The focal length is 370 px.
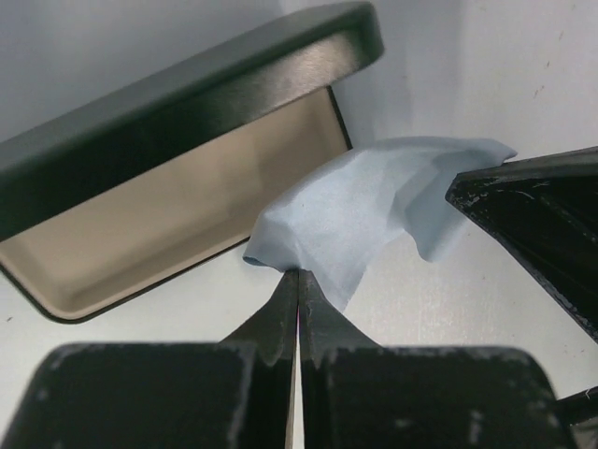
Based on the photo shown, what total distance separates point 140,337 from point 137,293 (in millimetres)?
30

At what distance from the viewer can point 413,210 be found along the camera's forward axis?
0.552 feet

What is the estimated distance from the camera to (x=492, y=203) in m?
0.14

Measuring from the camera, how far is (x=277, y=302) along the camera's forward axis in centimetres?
10.6

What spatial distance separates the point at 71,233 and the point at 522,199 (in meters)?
0.19

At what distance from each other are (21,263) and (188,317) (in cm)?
8.2

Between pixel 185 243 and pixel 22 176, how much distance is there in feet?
0.34

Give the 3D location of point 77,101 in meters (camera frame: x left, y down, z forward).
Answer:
(0.094, -0.052, 0.150)

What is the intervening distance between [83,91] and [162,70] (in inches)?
1.31

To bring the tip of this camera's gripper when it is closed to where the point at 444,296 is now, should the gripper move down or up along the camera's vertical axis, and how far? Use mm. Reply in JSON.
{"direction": "down", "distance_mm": 29}

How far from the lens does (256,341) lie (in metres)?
0.08

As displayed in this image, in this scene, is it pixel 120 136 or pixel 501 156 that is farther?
pixel 501 156

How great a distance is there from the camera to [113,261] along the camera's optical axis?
0.588 feet

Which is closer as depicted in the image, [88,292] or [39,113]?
[39,113]

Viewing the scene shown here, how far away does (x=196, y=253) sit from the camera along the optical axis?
0.616 ft

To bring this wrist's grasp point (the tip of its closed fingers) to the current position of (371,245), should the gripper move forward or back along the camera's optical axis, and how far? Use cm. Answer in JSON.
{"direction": "forward", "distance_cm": 2.1}

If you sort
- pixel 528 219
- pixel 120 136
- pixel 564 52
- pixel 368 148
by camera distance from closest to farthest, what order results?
pixel 120 136
pixel 528 219
pixel 368 148
pixel 564 52

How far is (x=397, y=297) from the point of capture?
23.8cm

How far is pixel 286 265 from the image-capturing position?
0.484 feet

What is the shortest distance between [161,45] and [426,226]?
0.14 meters

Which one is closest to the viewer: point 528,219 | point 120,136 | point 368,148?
point 120,136

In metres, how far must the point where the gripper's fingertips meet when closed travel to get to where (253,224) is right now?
0.05

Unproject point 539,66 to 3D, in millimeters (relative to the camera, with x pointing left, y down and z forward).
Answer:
(-134, -91, 204)

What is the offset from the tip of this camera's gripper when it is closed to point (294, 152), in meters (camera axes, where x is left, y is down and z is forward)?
(0.002, -0.055, 0.033)

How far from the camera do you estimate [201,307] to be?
0.20m

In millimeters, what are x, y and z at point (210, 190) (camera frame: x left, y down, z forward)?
(45, -18, 179)
